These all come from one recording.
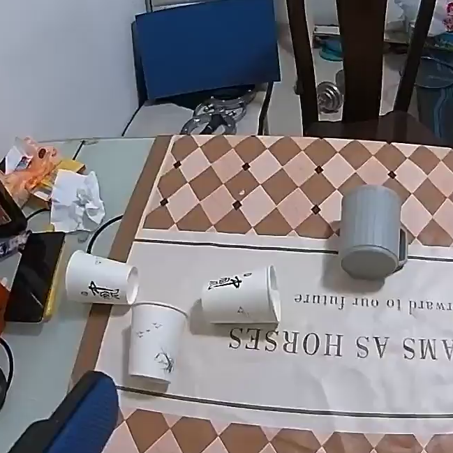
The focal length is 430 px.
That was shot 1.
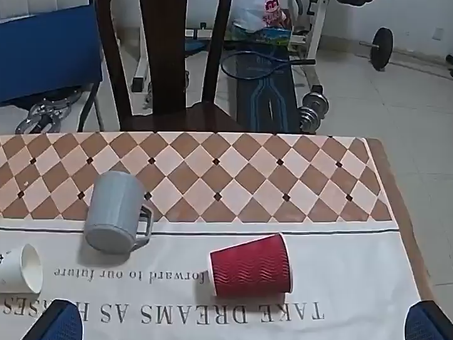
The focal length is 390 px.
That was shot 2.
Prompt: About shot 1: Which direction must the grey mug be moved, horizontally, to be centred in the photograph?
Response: Left

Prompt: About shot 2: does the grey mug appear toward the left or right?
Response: Left

